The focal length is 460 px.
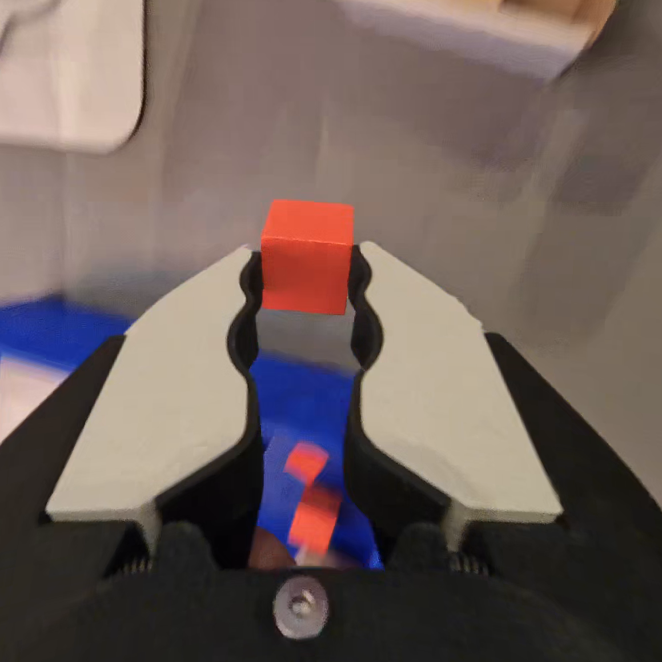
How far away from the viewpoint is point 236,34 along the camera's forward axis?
240 millimetres

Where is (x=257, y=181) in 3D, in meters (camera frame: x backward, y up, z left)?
(-0.265, 0.091, 0.045)

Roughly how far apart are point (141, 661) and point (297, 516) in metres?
0.265

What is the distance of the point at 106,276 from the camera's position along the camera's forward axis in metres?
0.304

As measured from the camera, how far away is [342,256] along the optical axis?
0.123 metres

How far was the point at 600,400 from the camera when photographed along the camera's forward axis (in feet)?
0.883

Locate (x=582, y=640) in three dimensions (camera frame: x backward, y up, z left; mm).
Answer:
(-52, -31, -25)

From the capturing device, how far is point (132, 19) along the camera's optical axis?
9.59 inches

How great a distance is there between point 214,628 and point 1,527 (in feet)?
0.108

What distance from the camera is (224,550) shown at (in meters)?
0.265

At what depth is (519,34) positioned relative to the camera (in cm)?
17.4

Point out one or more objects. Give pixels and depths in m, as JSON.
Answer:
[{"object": "open mailer box", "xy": [457, 18], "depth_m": 0.176}, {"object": "red cube", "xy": [305, 265], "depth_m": 0.125}, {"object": "grey table", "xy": [231, 107], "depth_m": 0.253}]

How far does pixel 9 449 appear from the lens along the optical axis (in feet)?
0.227
